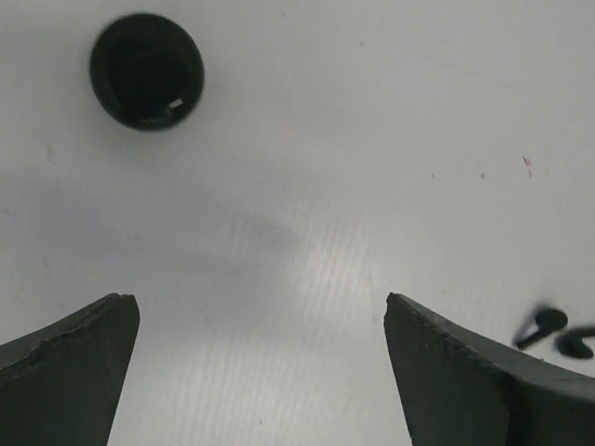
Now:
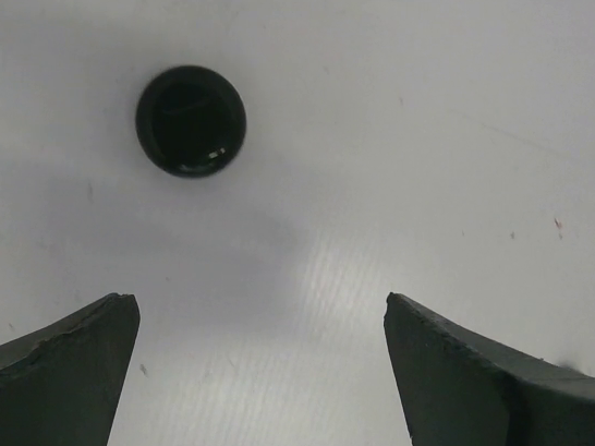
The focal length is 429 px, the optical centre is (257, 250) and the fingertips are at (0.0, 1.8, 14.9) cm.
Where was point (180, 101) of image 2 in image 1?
[134, 51]
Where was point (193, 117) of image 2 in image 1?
[149, 66]
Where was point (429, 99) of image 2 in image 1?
[390, 41]
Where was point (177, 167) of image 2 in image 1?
[137, 120]
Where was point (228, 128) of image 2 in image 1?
[186, 80]
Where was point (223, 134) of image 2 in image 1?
[183, 86]
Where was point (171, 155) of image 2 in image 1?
[130, 105]
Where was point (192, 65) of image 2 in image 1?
[144, 13]
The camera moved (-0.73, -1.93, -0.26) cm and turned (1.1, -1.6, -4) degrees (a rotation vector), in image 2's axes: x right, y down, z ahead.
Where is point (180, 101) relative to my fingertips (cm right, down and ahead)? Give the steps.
Same point in image 1: (134, 51)
Lens distortion: small
Without the rotation = (134, 51) rotated by (-1.1, 1.6, 4) degrees = (161, 55)
Disparity in y = 55 - 101 = -46 px
Pixels from centre = 55 - 250 = -195 px
Depth = (focal length * move down - pixels from centre * move ahead) / disparity = (429 * (-1.93) - (-195) * (-0.26)) / (-46) = (-827.97 - 50.7) / (-46) = -878.67 / (-46) = 19.1 cm
Right of the camera = (x - centre x) * depth / focal length = (180 - 257) * 19.1 / 429 = -3.4 cm
Down from the camera = (y - centre y) * depth / focal length = (101 - 250) * 19.1 / 429 = -6.6 cm
From the fingertips = (right, down, depth) - fingertips = (-3.4, -6.6, 19.1) - (0.0, 1.8, 14.9) = (-3.4, -8.4, 4.2) cm
If I closed now, would that point be between the fingertips? no
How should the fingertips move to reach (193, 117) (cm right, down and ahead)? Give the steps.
Same point in image 1: (149, 66)
Lens distortion: small
Without the rotation = (149, 66) rotated by (-1.1, 1.6, 4) degrees = (175, 70)
Disparity in y = 70 - 117 = -47 px
Pixels from centre = 70 - 250 = -180 px
Depth = (focal length * move down - pixels from centre * move ahead) / disparity = (429 * (-1.93) - (-180) * (-0.26)) / (-47) = (-827.97 - 46.8) / (-47) = -874.77 / (-47) = 18.6 cm
Right of the camera = (x - centre x) * depth / focal length = (193 - 257) * 18.6 / 429 = -2.8 cm
Down from the camera = (y - centre y) * depth / focal length = (117 - 250) * 18.6 / 429 = -5.8 cm
From the fingertips = (right, down, depth) - fingertips = (-2.8, -5.8, 18.6) - (0.0, 1.8, 14.9) = (-2.8, -7.6, 3.7) cm
If I closed now, would that point be between the fingertips? no
